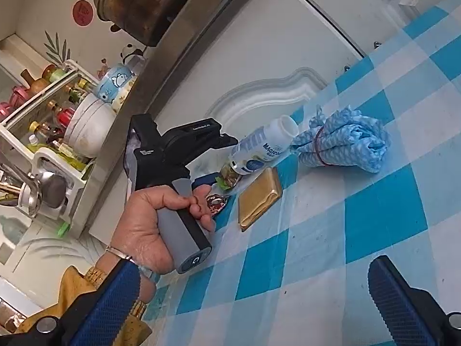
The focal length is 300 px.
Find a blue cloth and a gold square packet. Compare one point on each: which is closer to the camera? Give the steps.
Blue cloth: pixel (352, 137), depth ≈ 18.7 cm
Gold square packet: pixel (264, 192), depth ≈ 31.0 cm
Compare the depths: 18.7 < 31.0
Answer: blue cloth
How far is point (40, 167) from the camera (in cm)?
60.5
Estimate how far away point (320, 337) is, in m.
0.150
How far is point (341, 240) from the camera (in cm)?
19.0
